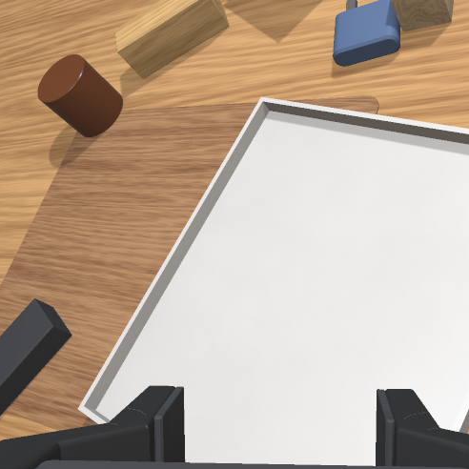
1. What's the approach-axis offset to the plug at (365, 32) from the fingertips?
9 in.
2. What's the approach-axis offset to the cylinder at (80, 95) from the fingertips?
11 in.
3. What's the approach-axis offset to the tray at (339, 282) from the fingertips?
6 in.
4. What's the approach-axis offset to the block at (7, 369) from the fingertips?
8 in.
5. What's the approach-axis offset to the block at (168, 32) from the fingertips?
12 in.
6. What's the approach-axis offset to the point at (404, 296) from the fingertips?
5 in.
